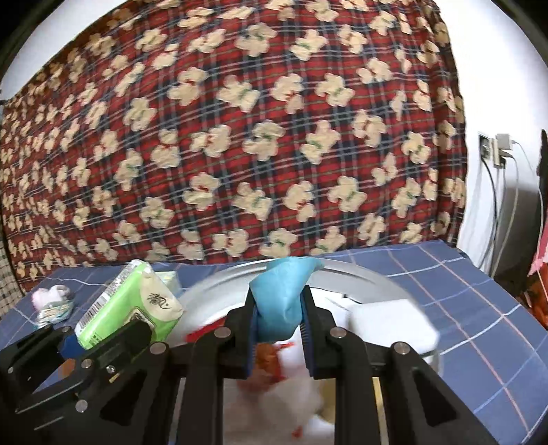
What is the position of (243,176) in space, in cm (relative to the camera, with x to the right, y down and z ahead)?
(-5.6, -8.5, 38.1)

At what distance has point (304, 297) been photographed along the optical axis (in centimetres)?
9.8

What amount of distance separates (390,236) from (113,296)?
0.488 m

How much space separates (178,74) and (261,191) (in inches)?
11.23

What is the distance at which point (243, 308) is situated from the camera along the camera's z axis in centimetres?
9.2

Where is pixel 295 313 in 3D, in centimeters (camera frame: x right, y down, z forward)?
(1.0, 4.1, 9.0)

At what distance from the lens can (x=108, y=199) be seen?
14.24 inches

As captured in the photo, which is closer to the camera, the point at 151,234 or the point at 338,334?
the point at 338,334

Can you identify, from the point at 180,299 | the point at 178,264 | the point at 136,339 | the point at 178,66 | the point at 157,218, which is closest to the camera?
the point at 136,339

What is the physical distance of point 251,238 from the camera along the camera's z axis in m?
0.427

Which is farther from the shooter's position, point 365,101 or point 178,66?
point 365,101

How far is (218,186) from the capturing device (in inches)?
15.01

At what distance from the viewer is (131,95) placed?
0.977 ft

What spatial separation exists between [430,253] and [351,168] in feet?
0.829

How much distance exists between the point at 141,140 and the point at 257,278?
38.4 centimetres

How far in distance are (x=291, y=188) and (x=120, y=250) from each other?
1.373ft

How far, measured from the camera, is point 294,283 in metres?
0.095

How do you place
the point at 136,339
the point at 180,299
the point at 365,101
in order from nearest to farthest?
the point at 136,339 → the point at 180,299 → the point at 365,101

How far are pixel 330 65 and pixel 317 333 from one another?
0.439 m

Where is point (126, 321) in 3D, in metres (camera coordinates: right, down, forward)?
(-0.084, 0.054, 0.090)

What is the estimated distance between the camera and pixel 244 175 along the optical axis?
0.381 metres

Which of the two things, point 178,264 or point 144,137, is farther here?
point 178,264

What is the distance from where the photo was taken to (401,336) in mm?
95
